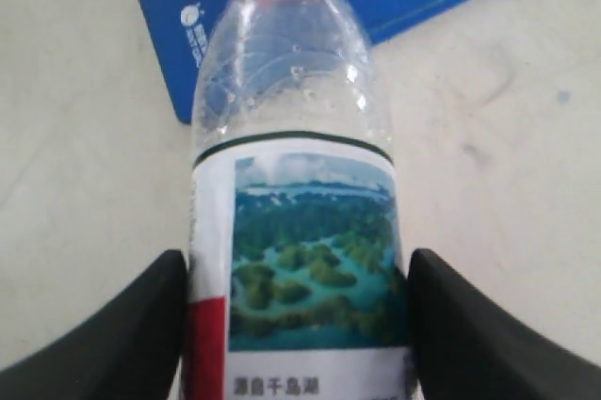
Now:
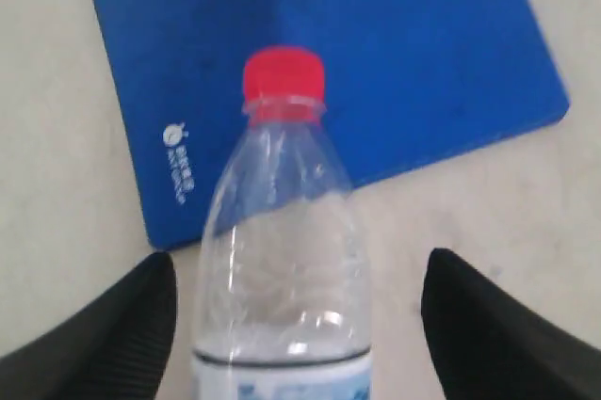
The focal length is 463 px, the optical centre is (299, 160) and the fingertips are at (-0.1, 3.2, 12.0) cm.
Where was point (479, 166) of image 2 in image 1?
out of view
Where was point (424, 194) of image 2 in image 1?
[469, 28]
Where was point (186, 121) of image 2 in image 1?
[201, 1]
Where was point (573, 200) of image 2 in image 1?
out of view
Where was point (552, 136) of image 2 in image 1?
out of view
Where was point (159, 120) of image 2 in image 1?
[176, 4]
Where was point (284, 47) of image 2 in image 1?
out of view
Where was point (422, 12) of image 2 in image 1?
out of view
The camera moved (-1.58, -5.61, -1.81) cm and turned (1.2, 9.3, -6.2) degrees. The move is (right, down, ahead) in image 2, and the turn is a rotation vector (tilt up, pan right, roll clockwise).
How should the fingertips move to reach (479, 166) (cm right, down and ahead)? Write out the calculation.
Match in image 1: out of view, so can't triangulate
Estimated depth ≈ 20.5 cm
Right of the camera = (x - centre x) × depth / focal length = (479 - 299) × 20.5 / 463 = 8.0 cm
Down from the camera = (y - centre y) × depth / focal length = (166 - 160) × 20.5 / 463 = 0.3 cm
From the fingertips = (right, down, depth) - fingertips = (8.0, 0.3, 20.5) - (-0.1, 3.2, 12.0) = (8.1, -2.9, 8.5) cm
Is that point where the fingertips would close? no
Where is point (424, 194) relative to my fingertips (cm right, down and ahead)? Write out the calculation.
Match in image 1: (469, 28)
Lens distortion: small
Corrected for the turn = (469, 28) rotated by (-1.2, -9.3, 6.2) degrees = (399, 58)
Shift in y = 58 - 194 = -136 px
Pixels from centre = 58 - 160 = -102 px
Depth = (focal length × move down - pixels from centre × move ahead) / shift = (463 × (-5.61) - (-102) × (-1.81)) / (-136) = (-2597.43 - 184.62) / (-136) = -2782.05 / (-136) = 20.5 cm
Right of the camera = (x - centre x) × depth / focal length = (424 - 299) × 20.5 / 463 = 5.5 cm
Down from the camera = (y - centre y) × depth / focal length = (194 - 160) × 20.5 / 463 = 1.5 cm
From the fingertips = (right, down, depth) - fingertips = (5.5, 1.5, 20.5) - (-0.1, 3.2, 12.0) = (5.6, -1.7, 8.5) cm
Is that point where the fingertips would close? no
